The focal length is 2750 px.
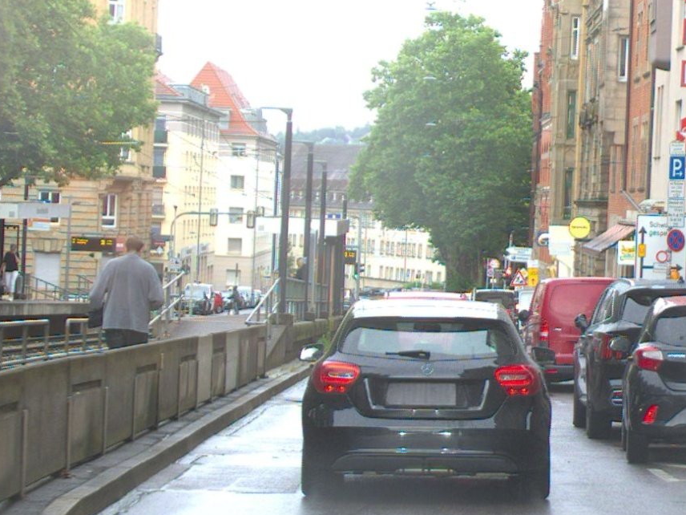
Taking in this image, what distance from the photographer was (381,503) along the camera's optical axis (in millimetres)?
18607

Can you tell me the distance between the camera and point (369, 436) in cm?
1854

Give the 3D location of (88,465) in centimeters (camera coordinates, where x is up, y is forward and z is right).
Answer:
(-140, 1864, -172)

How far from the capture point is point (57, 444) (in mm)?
17169

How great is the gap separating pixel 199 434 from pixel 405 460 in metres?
5.13

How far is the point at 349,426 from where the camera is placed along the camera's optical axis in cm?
1860

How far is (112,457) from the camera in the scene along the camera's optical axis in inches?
768

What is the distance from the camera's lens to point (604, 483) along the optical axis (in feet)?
65.6

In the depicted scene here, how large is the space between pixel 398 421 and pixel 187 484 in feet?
5.94

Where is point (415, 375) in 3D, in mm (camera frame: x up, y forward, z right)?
(-786, 18448, 488)

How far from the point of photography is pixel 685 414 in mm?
23648

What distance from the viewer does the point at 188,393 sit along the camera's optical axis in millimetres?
25933

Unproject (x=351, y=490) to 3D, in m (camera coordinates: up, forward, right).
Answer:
(-1.59, 18.89, 0.06)

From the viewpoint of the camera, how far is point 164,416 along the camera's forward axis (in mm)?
23669
